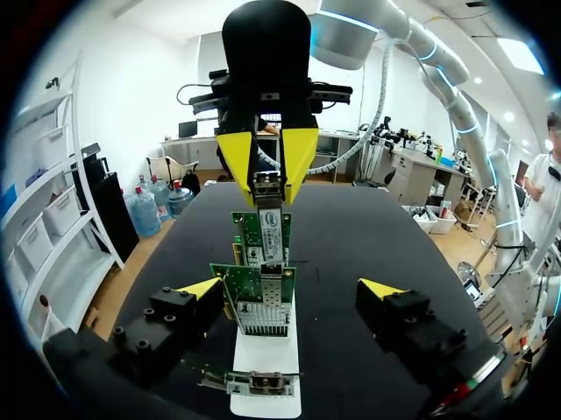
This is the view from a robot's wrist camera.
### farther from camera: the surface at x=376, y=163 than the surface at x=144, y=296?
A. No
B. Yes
B

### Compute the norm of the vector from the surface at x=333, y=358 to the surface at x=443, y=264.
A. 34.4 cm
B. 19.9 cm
A

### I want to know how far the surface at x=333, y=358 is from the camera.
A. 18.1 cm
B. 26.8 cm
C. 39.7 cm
A

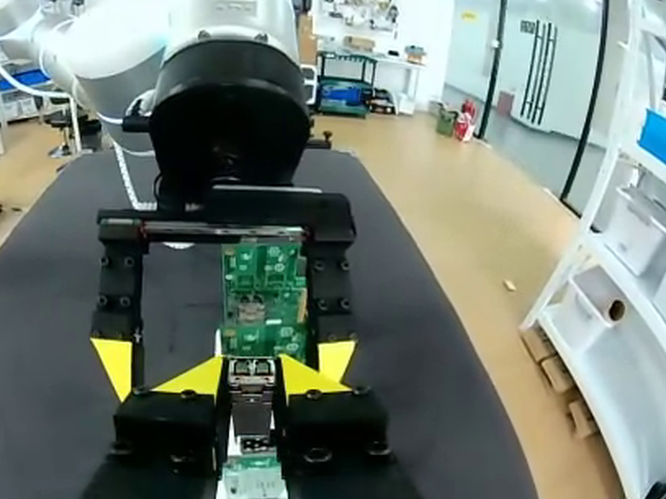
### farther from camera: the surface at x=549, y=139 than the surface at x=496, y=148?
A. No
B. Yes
A

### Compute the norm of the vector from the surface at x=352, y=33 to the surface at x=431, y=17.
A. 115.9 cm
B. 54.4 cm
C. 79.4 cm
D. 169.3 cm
A

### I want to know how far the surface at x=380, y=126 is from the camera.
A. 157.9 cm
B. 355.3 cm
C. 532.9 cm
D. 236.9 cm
B

